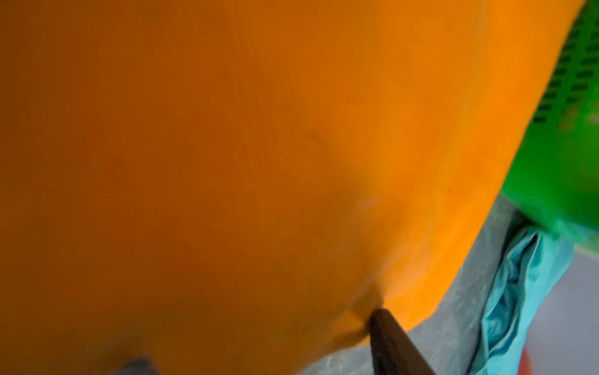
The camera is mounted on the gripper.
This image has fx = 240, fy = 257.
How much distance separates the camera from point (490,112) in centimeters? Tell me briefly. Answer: Depth: 9.4 centimetres.
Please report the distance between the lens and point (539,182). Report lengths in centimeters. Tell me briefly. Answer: Roughly 14.8 centimetres from the viewpoint.
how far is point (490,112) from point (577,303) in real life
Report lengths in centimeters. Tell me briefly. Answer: My estimate is 73.6 centimetres.
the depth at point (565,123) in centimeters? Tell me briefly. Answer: About 13.0 centimetres from the camera.
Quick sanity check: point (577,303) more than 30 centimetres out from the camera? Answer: yes
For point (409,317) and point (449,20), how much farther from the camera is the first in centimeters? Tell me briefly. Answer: Close to 6.1 centimetres.
